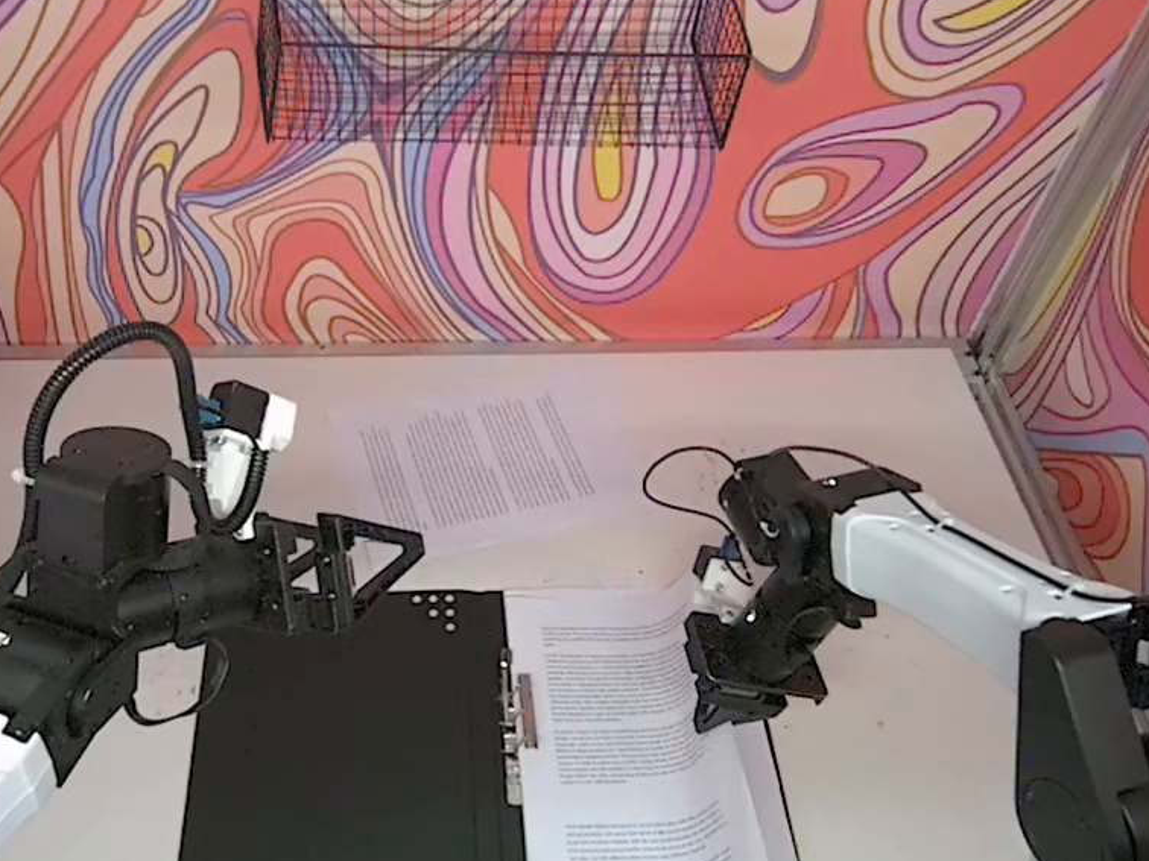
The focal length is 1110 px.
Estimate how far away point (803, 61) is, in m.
1.031
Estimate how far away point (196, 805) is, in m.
0.903
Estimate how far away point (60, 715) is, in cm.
52.0
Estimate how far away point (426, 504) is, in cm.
110.6
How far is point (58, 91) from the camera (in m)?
1.035
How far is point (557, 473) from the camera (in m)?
1.130
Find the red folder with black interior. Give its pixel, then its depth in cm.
(368, 776), 91.9 cm
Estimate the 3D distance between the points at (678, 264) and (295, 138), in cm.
43.3
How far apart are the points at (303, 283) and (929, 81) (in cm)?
64.8
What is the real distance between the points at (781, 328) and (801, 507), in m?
0.599
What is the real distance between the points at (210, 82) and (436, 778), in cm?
65.8
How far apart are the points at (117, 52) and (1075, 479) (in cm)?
103.1
